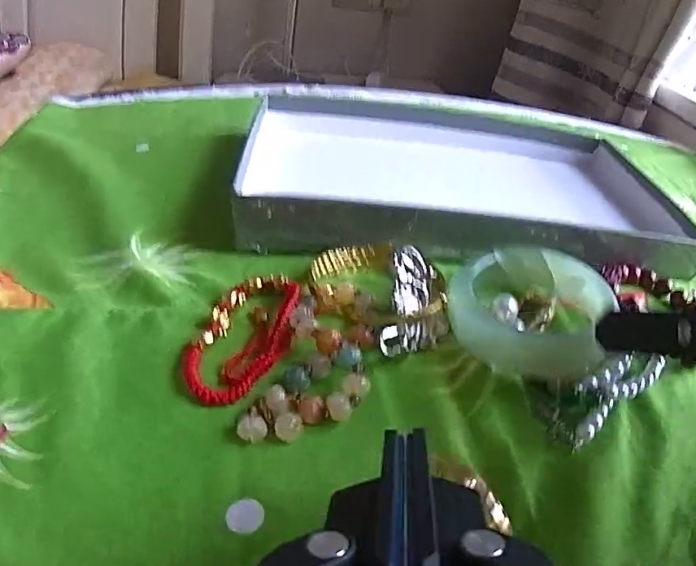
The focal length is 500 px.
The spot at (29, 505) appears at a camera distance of 0.129 m.
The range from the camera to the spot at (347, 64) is 1.086 m.
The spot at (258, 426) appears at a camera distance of 0.159 m.
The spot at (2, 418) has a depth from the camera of 0.152 m.
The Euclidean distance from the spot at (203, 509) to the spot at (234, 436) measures 0.029 m.
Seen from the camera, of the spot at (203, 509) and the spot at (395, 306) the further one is the spot at (395, 306).
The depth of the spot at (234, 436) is 0.161 m.
